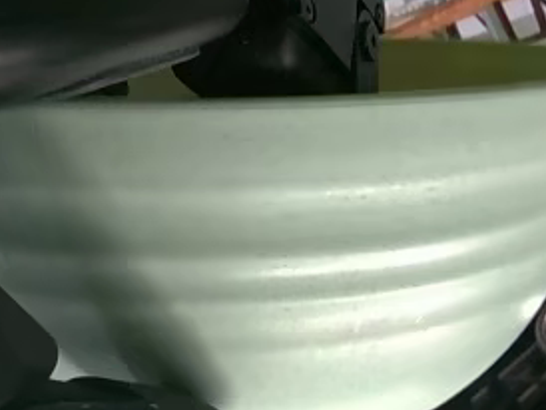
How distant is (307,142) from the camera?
3.42 inches

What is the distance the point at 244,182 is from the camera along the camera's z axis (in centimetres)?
8.8

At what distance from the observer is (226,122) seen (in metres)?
0.087

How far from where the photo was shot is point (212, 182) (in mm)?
88

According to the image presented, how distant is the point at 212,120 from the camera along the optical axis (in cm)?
8.7

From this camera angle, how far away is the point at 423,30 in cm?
101.1

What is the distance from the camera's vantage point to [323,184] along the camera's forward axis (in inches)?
3.47
